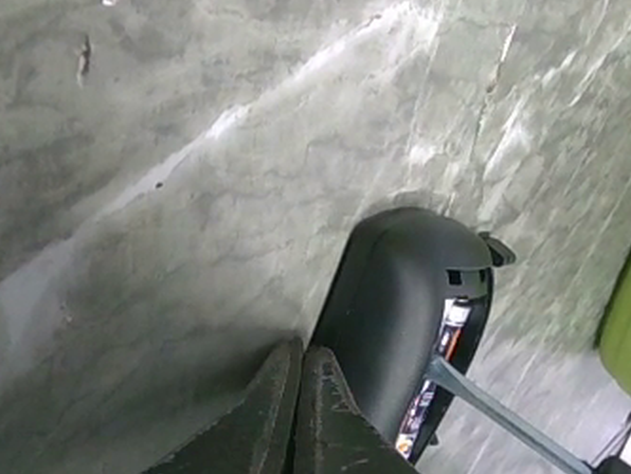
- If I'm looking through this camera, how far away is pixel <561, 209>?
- Pixel <561, 209> has a depth from the camera of 25.6 cm.
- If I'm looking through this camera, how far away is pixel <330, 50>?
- Pixel <330, 50> has a depth from the camera of 12.2 cm.
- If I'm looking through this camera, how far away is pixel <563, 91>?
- Pixel <563, 91> has a depth from the camera of 21.0 cm.
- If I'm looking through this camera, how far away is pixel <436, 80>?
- Pixel <436, 80> has a depth from the camera of 15.2 cm.
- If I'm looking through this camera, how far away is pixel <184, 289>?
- Pixel <184, 289> has a depth from the camera of 11.8 cm.
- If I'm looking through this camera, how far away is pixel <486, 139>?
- Pixel <486, 139> has a depth from the camera of 18.2 cm.
